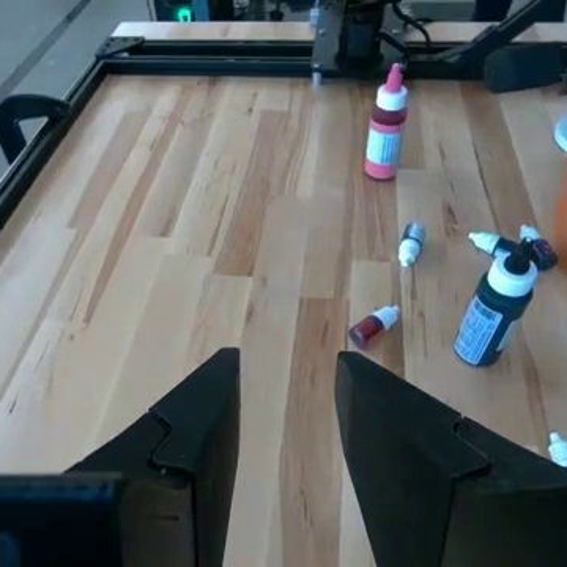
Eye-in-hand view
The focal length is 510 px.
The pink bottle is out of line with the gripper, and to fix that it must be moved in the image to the left.
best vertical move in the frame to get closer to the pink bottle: up
